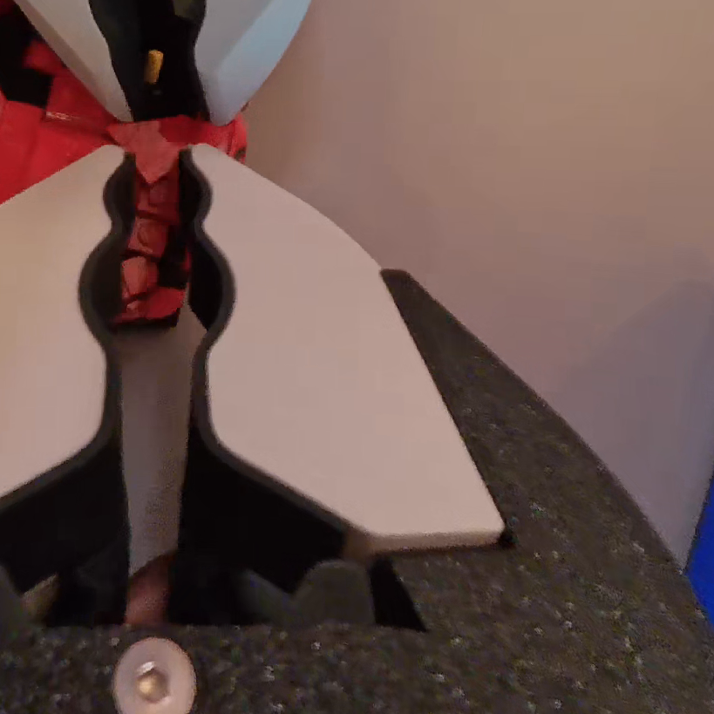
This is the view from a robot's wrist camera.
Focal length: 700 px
Depth-wise, which is further back, the spot at pixel x=443, y=382 or the spot at pixel x=499, y=57?
spot at pixel x=499, y=57
Find out if the spot at pixel x=525, y=500 is farther than 1.7 in from the camera
yes
What's the length of the vector from the spot at pixel x=316, y=241 to the spot at pixel x=501, y=311 (inches)? Number only.
4.0
please estimate depth for the spot at pixel x=231, y=141
Answer in inches. Number only.
5.7
What distance separates the spot at pixel x=501, y=311 from the camera (inches)? Number only.
7.6
If I'm looking through this camera, how far away is the spot at pixel x=316, y=241 (inches)? Number only.
4.0
Guess how far the spot at pixel x=235, y=202 is from the lens. Answer in inches. Number only.
4.1
I'm wondering how far the spot at pixel x=235, y=202 is from the spot at pixel x=499, y=57. Answer in inches. Number only.
4.8
